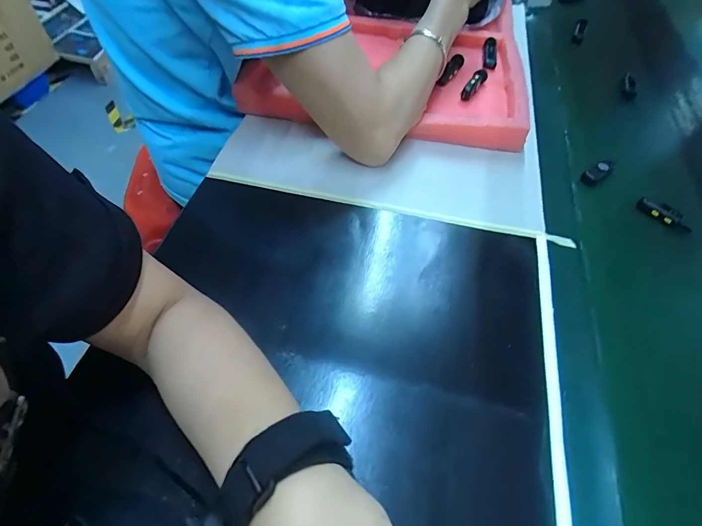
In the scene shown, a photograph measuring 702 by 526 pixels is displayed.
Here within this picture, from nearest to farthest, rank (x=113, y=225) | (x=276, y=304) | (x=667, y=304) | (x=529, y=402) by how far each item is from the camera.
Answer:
(x=113, y=225) < (x=529, y=402) < (x=276, y=304) < (x=667, y=304)

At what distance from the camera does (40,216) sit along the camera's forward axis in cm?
19.8

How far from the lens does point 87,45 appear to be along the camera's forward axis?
6.115 ft

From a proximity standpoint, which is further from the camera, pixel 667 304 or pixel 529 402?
pixel 667 304

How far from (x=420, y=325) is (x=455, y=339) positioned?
1.21 inches

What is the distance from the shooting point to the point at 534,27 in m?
0.712

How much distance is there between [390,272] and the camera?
370mm

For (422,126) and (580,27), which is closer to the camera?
(422,126)

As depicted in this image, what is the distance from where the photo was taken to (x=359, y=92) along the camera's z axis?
0.394 meters

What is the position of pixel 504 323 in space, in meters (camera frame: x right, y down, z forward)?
(0.135, 0.053, 0.342)

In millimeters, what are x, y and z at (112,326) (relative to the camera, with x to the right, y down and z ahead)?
(-149, 40, 244)

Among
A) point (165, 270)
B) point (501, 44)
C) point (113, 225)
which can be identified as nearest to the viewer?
point (113, 225)

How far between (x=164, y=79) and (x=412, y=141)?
312mm

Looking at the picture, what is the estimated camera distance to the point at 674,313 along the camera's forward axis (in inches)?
17.85

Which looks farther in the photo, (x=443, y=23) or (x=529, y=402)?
(x=443, y=23)

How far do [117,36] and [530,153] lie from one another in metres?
0.489

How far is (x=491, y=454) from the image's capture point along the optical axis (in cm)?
28.1

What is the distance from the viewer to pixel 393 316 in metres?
0.343

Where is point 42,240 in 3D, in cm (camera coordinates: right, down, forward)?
(-15.7, -1.1, 19.9)

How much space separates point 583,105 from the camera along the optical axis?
0.980m

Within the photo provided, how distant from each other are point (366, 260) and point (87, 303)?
0.745ft

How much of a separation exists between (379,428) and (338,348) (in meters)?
0.069

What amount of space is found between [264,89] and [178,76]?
104mm
